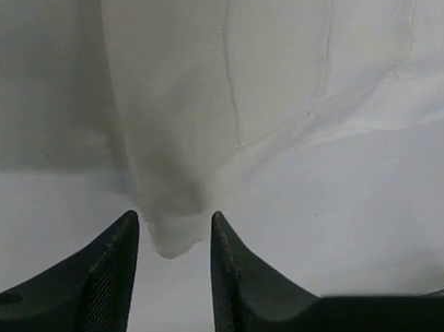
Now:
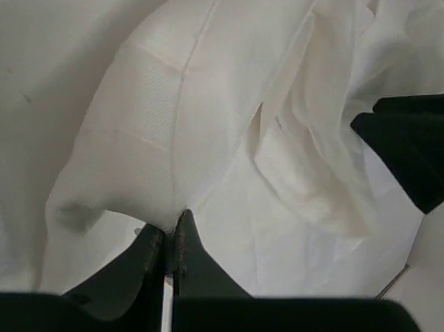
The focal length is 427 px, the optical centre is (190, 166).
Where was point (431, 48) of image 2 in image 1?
out of view
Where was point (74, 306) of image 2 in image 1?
on the gripper
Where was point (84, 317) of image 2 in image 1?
on the gripper
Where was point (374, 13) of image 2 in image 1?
out of view
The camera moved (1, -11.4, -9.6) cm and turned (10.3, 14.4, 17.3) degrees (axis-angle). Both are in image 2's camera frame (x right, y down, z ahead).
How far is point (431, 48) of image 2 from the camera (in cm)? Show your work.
Match in image 1: out of view, so can't triangulate
Depth by eye ~ 33.7 cm
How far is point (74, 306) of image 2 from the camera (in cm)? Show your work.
Match in image 1: it moves with the camera, so can't triangulate
Depth by eye ~ 3.9 cm
